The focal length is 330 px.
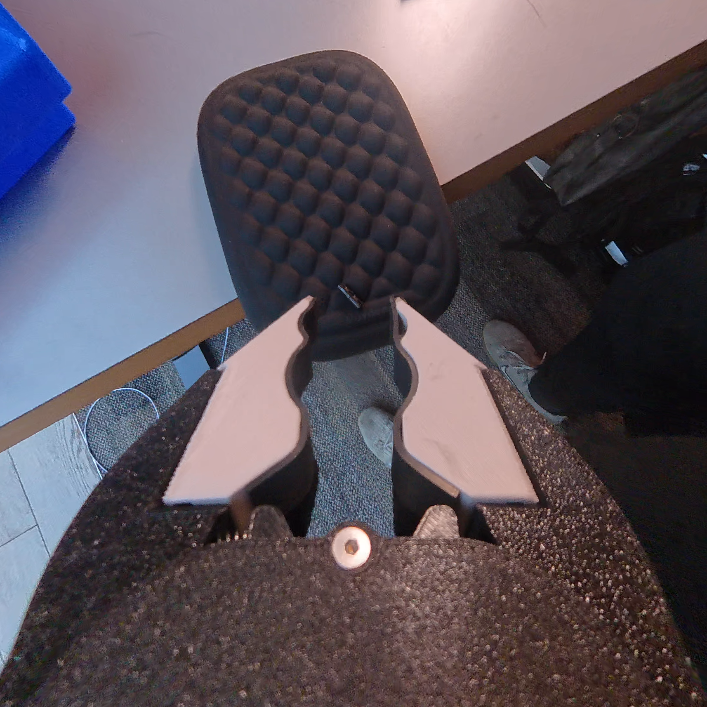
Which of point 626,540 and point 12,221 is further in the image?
point 12,221

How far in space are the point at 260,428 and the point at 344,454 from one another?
797 mm

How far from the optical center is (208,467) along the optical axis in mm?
70

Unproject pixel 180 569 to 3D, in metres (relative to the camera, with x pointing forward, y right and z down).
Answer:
(0.052, -0.026, 0.032)

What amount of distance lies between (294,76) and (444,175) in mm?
106

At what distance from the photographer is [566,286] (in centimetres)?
88.6

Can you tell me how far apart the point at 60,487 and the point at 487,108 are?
1.121 m

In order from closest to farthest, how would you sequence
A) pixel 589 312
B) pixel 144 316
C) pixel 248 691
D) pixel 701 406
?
pixel 248 691 < pixel 144 316 < pixel 701 406 < pixel 589 312

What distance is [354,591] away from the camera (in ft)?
0.162

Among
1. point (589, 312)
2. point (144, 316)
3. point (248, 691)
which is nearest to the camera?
point (248, 691)

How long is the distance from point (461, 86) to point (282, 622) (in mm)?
277

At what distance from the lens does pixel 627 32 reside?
208 millimetres

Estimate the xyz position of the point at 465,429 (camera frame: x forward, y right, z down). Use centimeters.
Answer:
(7.8, 2.6, 1.7)

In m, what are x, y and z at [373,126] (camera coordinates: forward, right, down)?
(0.182, 0.012, -0.129)

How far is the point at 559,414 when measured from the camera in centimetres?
79.2

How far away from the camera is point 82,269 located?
0.195 metres

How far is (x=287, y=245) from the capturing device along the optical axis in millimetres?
175

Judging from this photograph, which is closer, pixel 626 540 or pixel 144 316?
pixel 626 540

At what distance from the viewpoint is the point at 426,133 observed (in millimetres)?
202

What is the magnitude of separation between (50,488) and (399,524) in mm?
1048

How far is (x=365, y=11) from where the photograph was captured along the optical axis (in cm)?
21.6

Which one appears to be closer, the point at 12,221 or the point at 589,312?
the point at 12,221

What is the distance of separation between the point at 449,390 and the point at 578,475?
32 millimetres
